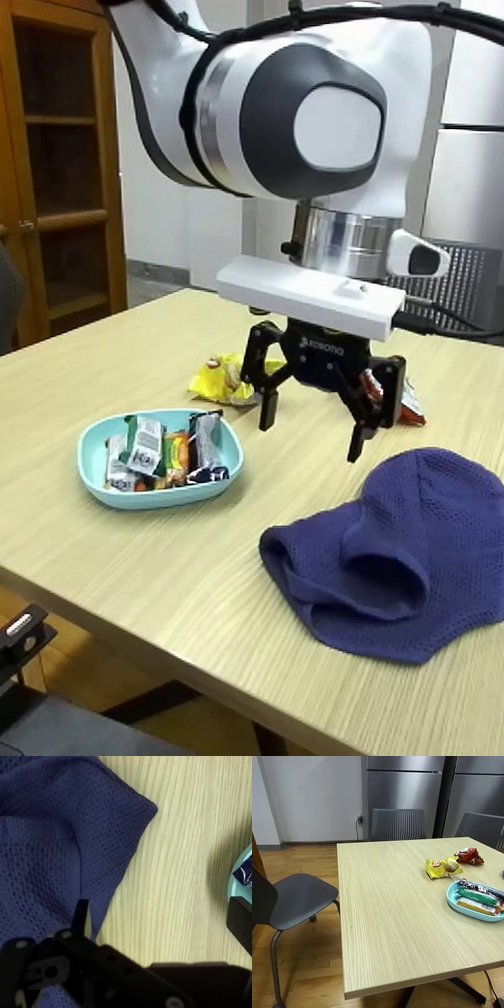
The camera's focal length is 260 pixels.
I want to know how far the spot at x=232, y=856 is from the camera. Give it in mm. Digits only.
269
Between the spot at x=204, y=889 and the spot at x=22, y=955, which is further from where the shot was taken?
spot at x=204, y=889
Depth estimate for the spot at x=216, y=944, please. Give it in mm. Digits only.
297
